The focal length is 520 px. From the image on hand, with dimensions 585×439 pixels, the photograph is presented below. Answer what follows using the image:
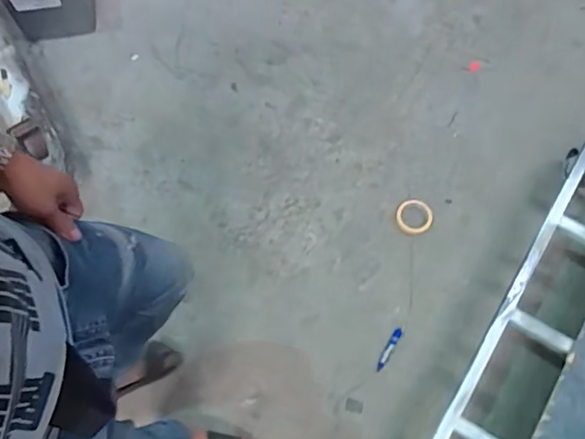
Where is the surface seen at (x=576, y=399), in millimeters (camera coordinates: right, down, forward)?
(642, 407, 1141)

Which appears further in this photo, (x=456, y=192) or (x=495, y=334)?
(x=456, y=192)

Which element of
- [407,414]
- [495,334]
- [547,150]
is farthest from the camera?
[547,150]

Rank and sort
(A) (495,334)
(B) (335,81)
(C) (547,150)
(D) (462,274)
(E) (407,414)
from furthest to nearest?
(B) (335,81) > (C) (547,150) > (D) (462,274) > (E) (407,414) > (A) (495,334)

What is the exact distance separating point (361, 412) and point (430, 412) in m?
0.175

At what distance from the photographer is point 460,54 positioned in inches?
70.18

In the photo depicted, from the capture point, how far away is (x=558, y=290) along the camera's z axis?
4.948ft

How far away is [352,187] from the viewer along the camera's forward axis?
159.9 cm

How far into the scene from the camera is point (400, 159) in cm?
163.5

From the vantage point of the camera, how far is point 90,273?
0.698 m

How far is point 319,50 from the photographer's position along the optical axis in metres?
1.833

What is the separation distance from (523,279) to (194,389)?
34.35 inches

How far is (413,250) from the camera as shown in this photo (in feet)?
4.926

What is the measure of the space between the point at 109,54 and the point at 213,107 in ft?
1.507

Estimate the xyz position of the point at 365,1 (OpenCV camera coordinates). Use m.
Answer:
(0.270, -0.805, 1.913)

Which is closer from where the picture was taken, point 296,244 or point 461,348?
point 461,348

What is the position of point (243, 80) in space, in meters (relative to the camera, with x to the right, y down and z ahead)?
(-0.167, -0.473, 1.784)

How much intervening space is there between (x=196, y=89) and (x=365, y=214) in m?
0.716

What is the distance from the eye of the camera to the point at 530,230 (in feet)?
4.841

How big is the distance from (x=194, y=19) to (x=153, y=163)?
2.056 ft

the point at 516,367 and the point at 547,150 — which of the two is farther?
the point at 547,150

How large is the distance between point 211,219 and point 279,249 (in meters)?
0.227

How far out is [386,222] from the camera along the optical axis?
1544 mm
